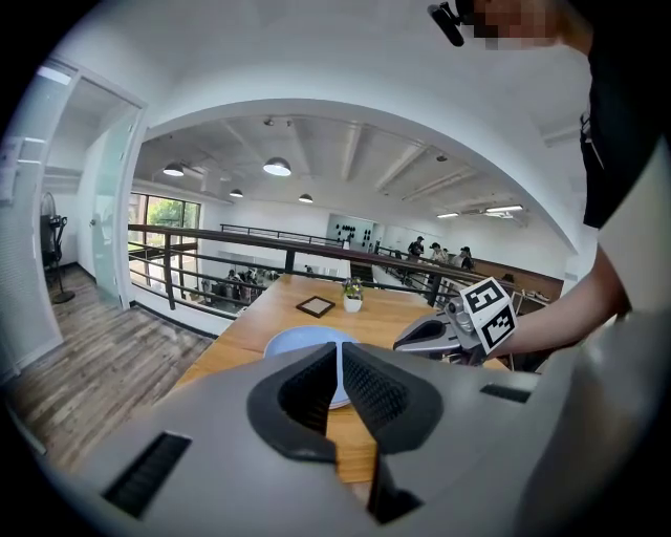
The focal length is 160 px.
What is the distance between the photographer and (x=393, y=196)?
5.434 metres

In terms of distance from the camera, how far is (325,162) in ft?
14.801

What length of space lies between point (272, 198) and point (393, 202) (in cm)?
454.2

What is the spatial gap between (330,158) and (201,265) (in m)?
5.639

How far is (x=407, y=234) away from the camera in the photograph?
578.2 cm

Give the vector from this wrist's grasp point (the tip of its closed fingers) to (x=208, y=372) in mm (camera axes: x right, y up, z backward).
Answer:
(-286, -175, -137)

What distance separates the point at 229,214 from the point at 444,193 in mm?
8045

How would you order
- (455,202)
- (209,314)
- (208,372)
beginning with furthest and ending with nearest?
(455,202)
(209,314)
(208,372)

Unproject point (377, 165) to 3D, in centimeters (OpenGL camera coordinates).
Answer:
(125.1, 313.6, -426.5)

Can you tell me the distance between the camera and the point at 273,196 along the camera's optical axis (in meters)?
5.333

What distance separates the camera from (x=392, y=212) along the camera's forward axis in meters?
5.607

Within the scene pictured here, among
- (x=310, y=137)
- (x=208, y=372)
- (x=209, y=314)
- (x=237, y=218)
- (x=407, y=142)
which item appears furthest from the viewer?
(x=237, y=218)

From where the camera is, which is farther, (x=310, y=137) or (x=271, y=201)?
(x=271, y=201)

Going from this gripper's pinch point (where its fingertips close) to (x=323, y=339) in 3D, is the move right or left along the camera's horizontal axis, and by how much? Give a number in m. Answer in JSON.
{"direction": "left", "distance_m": 0.048}

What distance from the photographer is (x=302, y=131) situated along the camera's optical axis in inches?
120.15

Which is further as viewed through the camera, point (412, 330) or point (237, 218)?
point (237, 218)

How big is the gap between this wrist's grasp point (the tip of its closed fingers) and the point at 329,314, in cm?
54.7

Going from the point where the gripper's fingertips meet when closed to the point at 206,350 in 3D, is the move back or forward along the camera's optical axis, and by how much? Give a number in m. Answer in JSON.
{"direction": "forward", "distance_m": 0.189}

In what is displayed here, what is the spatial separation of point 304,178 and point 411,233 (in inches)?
177.66

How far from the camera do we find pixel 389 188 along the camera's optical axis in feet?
17.510

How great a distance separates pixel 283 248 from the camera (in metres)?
1.127

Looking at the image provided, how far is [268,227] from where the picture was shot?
578.6 centimetres

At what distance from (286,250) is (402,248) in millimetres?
5625

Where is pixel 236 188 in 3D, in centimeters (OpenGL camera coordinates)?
(-378.4, 298.8, -499.7)

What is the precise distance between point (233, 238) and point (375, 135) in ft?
12.193

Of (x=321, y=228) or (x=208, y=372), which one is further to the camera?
(x=321, y=228)

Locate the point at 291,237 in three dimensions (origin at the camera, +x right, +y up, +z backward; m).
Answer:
(-1.761, 1.173, -5.988)
